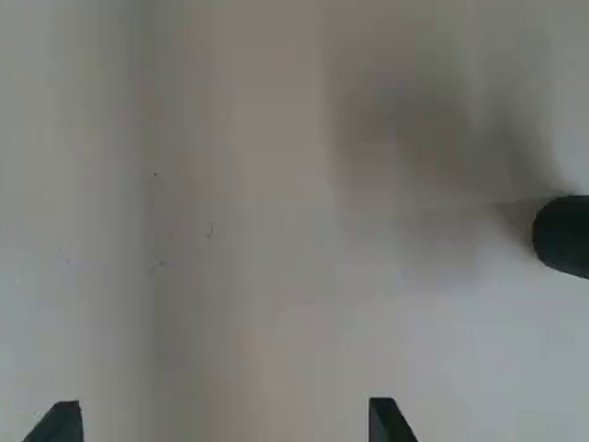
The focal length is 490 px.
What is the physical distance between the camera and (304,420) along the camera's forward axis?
628 mm

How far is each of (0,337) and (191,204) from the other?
0.996ft

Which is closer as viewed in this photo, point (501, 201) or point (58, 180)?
point (58, 180)

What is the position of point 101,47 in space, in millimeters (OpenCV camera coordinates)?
(-237, -213, 580)

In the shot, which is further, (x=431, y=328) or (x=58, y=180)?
(x=431, y=328)

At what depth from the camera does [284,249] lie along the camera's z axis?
61.1 centimetres

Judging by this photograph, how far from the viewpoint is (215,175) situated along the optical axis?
0.599 meters

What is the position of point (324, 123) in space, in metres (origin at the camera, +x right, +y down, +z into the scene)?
(0.036, -0.119, 0.604)

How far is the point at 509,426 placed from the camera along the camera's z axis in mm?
646

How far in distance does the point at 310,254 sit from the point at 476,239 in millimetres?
209

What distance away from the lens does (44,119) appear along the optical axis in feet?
1.905

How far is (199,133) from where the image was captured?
595 mm

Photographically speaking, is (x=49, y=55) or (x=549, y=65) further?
(x=549, y=65)

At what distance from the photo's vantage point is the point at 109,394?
609 millimetres

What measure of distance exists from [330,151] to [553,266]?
31.1 cm

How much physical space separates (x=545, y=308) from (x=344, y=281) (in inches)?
10.21

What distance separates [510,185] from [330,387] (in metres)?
0.341

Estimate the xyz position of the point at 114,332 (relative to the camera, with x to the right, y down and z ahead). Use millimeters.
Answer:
(-231, 143, 604)

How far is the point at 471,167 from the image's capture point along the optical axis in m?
0.621

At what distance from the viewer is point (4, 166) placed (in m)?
0.581

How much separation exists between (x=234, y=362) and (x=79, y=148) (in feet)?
1.091
